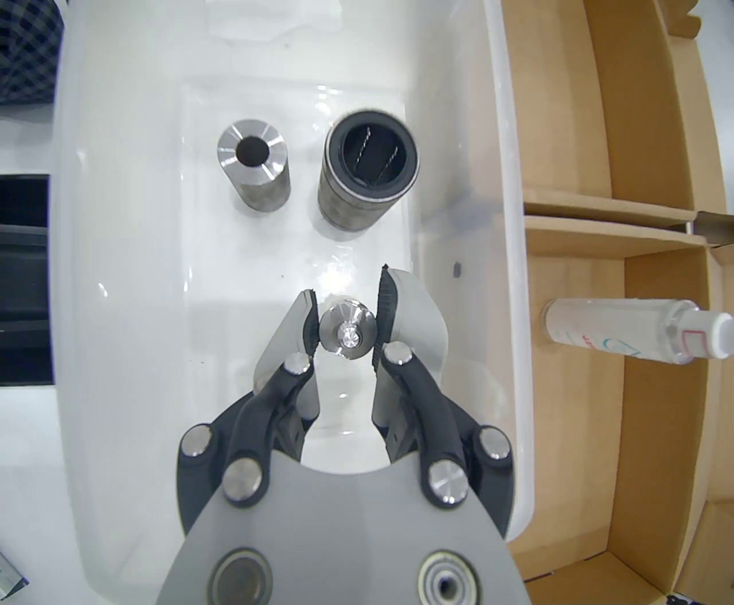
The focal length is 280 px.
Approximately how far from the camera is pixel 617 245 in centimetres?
19.9

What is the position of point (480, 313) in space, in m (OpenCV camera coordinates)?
(0.067, 0.012, 0.148)

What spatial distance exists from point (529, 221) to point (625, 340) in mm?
105

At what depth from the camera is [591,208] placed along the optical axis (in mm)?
168

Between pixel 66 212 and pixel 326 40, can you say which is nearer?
pixel 66 212

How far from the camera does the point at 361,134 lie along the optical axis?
0.148 m

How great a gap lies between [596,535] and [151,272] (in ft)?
1.531

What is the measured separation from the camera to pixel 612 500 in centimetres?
25.1

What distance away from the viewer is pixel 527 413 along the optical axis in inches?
4.88

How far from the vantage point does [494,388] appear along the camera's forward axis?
0.455 feet

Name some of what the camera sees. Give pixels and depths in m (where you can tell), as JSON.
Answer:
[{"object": "round central bore", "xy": [252, 154], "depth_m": 0.155}, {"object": "small central stub", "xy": [346, 335]}, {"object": "white cap", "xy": [714, 334]}, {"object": "black inner ring", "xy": [370, 154]}]

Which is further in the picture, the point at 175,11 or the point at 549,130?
the point at 549,130

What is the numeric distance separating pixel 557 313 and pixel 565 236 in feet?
0.250

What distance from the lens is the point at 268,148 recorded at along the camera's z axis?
15.1 centimetres

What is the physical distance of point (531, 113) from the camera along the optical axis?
236mm

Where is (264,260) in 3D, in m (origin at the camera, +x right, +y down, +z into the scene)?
(-0.068, -0.022, 0.199)

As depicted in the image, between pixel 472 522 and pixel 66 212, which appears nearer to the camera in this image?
pixel 472 522

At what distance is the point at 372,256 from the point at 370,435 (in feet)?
0.460
